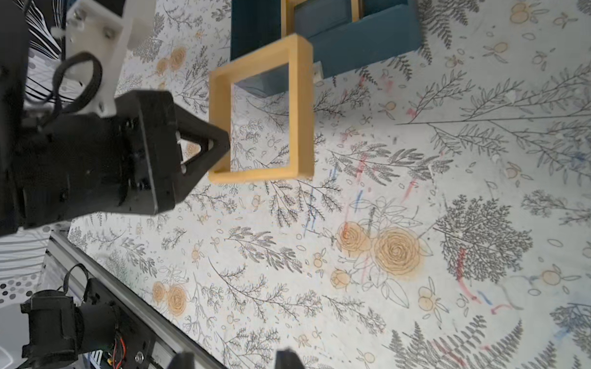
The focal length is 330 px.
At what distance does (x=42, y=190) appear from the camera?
0.477 feet

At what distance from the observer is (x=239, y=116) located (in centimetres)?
42.9

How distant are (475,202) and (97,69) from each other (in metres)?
0.295

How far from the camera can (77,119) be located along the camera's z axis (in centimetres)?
16.4

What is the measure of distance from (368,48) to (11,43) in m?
0.291

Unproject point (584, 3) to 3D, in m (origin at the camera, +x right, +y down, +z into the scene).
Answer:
(0.205, -0.124, 0.283)

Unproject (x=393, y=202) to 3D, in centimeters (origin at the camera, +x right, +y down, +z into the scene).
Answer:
(8.6, 1.5, 32.1)

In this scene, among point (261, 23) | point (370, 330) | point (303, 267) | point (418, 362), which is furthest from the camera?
point (261, 23)

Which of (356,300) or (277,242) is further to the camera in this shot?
(277,242)

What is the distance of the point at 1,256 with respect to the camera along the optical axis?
0.578 metres

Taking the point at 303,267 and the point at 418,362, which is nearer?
the point at 418,362

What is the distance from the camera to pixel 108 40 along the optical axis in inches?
7.70

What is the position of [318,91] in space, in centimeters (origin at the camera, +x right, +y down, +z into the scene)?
(2.2, -9.8, 37.9)

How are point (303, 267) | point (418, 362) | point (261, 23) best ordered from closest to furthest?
point (418, 362) < point (303, 267) < point (261, 23)

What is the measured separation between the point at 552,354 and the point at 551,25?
224mm

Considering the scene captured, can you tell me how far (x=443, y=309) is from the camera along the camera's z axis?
29.1 centimetres

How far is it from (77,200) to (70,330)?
1.043 ft

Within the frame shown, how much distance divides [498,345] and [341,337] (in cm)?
11.8

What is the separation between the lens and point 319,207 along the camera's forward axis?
354mm

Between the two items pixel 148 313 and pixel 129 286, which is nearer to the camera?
pixel 148 313

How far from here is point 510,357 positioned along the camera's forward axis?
0.268 meters

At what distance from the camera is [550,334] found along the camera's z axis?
262 mm

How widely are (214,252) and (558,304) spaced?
319mm
